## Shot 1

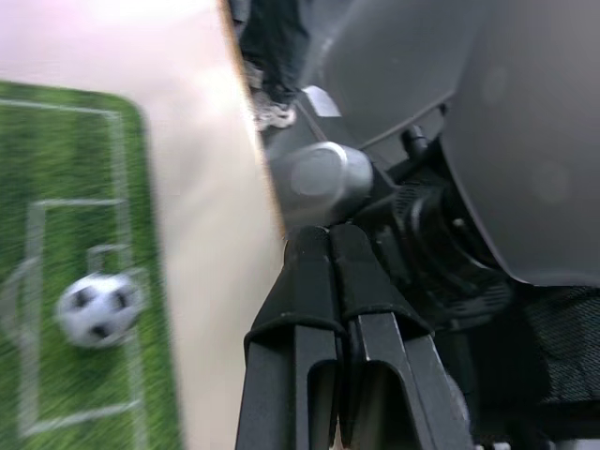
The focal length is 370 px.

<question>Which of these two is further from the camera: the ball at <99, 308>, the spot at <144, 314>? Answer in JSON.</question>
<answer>{"answer": "spot at <144, 314>"}</answer>
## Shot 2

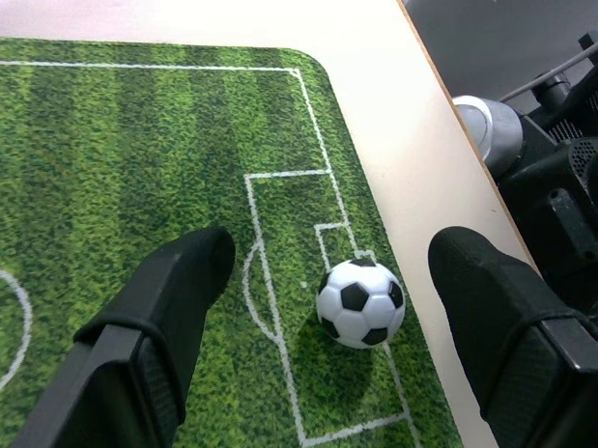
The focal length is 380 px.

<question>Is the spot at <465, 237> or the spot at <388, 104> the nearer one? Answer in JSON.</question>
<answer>{"answer": "spot at <465, 237>"}</answer>
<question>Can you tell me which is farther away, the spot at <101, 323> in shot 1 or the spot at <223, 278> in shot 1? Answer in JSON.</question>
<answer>{"answer": "spot at <223, 278> in shot 1"}</answer>
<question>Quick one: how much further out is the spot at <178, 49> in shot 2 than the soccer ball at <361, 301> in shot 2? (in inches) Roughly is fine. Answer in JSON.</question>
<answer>{"answer_in": 2}</answer>
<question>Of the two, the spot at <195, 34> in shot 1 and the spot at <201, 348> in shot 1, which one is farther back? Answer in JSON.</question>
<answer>{"answer": "spot at <195, 34> in shot 1"}</answer>
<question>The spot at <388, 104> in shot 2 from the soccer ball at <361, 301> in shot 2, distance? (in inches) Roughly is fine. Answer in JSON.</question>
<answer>{"answer_in": 4}</answer>
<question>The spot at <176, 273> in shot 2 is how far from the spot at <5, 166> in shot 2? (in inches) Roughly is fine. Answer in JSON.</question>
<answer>{"answer_in": 3}</answer>
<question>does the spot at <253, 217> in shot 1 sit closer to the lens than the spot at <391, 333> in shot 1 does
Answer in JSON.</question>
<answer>{"answer": false}</answer>
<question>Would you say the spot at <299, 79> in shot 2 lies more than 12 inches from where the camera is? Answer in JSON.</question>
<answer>{"answer": false}</answer>
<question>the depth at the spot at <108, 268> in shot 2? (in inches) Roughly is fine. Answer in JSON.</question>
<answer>{"answer_in": 4}</answer>
